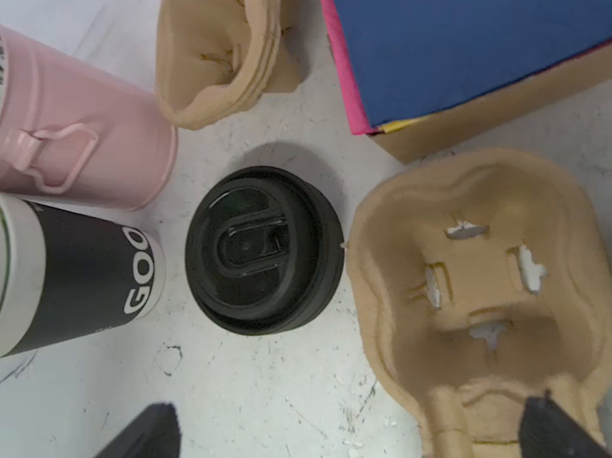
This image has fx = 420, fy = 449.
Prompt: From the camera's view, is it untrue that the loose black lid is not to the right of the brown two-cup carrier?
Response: no

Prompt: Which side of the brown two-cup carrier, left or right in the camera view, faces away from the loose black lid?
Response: right

